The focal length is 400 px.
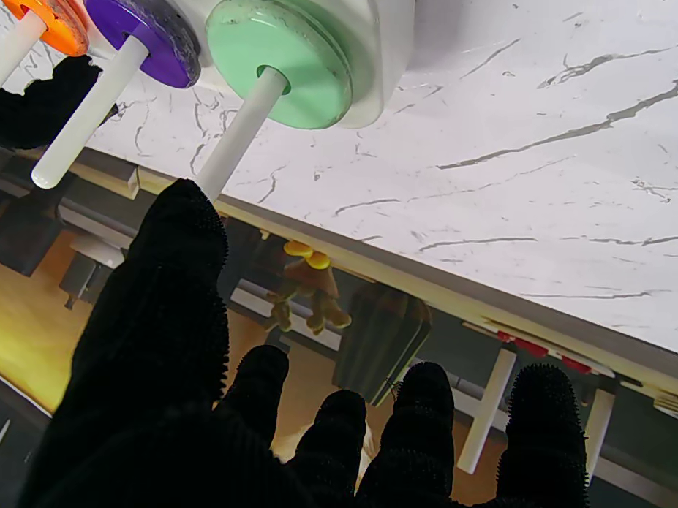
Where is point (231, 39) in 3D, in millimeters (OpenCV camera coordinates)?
(-38, -76, 141)

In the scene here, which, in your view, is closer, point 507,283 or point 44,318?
point 507,283

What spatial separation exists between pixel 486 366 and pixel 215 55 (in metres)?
0.576

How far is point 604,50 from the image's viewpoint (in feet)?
0.465

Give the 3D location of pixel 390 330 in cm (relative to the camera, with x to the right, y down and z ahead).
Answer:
(8.2, 12.3, 65.0)

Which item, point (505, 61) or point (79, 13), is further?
point (79, 13)

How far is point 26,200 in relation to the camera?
0.909 metres

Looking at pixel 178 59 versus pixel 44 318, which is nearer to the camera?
pixel 178 59

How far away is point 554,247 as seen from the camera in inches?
10.61

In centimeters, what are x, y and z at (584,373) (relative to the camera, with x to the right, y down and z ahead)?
(34.2, 16.8, 58.1)

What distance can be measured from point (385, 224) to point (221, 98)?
0.172 m

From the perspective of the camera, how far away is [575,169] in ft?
0.650

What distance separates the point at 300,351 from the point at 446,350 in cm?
23.6

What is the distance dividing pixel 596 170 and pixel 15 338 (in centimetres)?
105.0

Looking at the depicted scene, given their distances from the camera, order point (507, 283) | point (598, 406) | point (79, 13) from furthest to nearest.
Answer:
point (598, 406), point (507, 283), point (79, 13)

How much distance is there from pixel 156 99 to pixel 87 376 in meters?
0.352

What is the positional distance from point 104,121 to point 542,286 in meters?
0.515

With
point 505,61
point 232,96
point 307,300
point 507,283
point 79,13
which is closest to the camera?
point 505,61

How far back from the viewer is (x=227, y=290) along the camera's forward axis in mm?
731

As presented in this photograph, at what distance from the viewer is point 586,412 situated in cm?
56.4

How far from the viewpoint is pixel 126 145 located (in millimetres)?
533

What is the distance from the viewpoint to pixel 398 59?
6.18 inches

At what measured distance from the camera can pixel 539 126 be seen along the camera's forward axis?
0.184 meters
